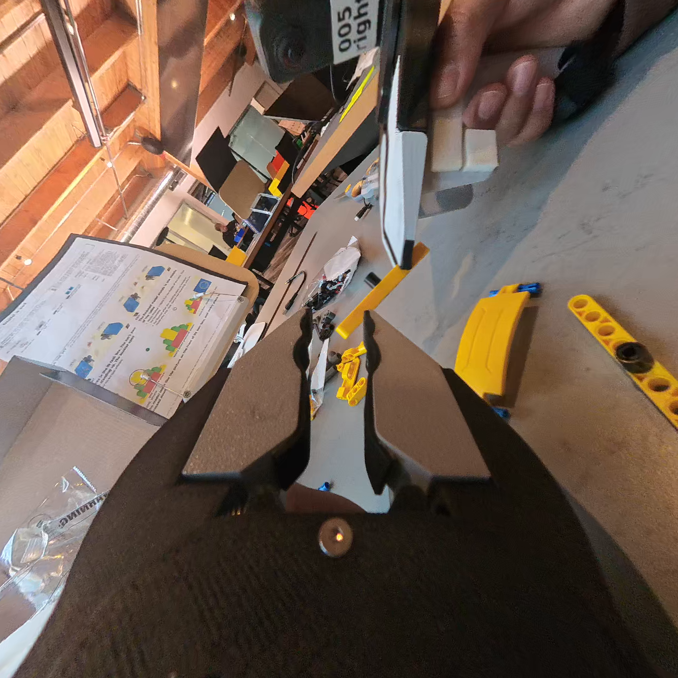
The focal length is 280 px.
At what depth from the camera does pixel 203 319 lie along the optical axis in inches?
20.87

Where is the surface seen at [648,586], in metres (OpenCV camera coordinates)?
(0.081, 0.065, 0.075)

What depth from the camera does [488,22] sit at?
0.136 meters

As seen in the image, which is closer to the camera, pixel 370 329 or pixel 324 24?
pixel 370 329

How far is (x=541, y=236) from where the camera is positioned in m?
0.154

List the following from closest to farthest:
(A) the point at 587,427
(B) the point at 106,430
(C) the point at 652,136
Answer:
1. (A) the point at 587,427
2. (C) the point at 652,136
3. (B) the point at 106,430

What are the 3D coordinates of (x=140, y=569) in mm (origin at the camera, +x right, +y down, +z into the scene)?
(-32, 37, 46)

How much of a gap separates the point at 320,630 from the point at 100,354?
60.9cm

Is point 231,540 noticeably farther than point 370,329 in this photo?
No

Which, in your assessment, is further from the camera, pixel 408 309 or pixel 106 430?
pixel 106 430

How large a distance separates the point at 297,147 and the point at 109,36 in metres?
2.703

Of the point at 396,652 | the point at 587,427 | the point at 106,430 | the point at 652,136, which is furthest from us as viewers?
the point at 106,430

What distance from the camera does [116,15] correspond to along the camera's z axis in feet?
12.333

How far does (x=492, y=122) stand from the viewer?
16.3cm

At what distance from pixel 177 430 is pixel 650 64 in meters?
0.279

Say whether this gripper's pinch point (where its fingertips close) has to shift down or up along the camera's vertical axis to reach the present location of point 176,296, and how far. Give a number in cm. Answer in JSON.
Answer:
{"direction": "up", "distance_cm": 6.7}

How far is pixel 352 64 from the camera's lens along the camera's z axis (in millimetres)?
797

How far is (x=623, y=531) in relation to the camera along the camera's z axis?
8.3 cm

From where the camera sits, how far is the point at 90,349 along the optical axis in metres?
0.493

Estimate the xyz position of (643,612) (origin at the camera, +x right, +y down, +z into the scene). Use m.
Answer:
(0.078, 0.071, 0.073)

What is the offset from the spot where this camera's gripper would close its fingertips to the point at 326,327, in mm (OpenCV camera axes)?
(-14, 2, 167)

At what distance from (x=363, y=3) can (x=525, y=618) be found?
27.0 cm

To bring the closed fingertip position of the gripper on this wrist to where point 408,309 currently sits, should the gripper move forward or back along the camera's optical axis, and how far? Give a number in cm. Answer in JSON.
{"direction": "forward", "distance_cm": 6.9}

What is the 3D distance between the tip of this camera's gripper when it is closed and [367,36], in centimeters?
18.6

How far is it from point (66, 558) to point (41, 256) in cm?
649.4

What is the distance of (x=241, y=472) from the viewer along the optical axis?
6.4 cm

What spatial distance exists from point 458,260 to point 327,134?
682mm
